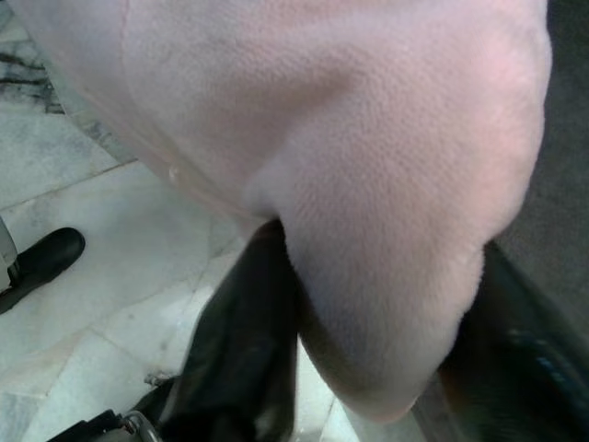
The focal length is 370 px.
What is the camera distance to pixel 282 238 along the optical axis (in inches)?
2.73

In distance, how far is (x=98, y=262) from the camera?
0.66 meters

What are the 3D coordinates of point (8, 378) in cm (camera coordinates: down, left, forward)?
(26.3, 45.8, 58.9)

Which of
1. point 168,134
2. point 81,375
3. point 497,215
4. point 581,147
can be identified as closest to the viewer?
point 497,215

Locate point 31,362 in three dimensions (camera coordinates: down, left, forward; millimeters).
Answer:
(242, 430, 600)

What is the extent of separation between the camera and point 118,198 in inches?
27.42

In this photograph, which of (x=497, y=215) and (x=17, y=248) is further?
(x=17, y=248)

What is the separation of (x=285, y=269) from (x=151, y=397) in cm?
63.7

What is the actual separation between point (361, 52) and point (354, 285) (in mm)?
37

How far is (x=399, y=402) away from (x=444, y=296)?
27mm

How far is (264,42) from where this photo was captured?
6.2 centimetres

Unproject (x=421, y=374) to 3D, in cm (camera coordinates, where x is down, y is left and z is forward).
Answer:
(2.7, -2.2, 6.3)

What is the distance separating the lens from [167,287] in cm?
66.6

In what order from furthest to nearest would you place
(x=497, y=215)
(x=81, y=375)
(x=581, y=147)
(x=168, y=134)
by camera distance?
(x=81, y=375) > (x=581, y=147) > (x=168, y=134) > (x=497, y=215)

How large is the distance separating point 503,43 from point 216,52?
0.161 feet

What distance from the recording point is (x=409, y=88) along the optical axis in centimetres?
5.6

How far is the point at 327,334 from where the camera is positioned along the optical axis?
0.07m

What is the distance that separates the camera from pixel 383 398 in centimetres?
6.8

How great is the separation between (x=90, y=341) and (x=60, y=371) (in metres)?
0.06

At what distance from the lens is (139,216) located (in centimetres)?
69.3

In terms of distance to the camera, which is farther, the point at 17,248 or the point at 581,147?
the point at 17,248

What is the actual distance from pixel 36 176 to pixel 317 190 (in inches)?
31.16

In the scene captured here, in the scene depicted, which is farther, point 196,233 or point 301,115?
point 196,233
